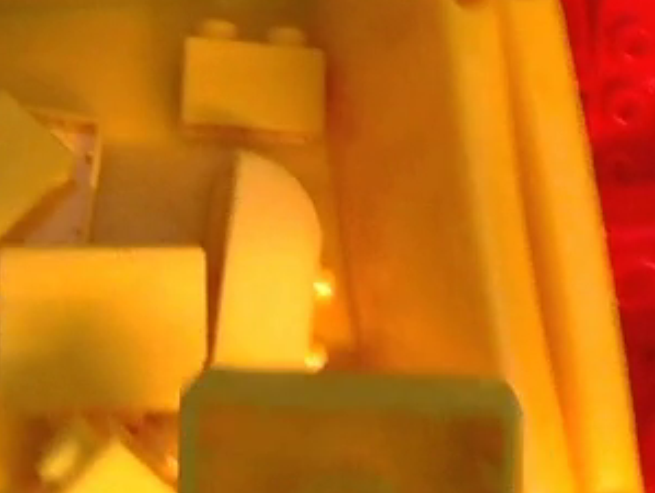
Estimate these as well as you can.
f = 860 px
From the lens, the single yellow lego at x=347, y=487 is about 3 inches away.
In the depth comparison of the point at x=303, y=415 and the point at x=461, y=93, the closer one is the point at x=303, y=415.
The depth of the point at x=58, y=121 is 7 inches.
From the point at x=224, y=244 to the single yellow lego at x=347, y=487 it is 4 inches.
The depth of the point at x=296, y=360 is 7 inches.
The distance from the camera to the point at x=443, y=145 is 6 inches.
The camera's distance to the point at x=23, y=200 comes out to 6 inches.
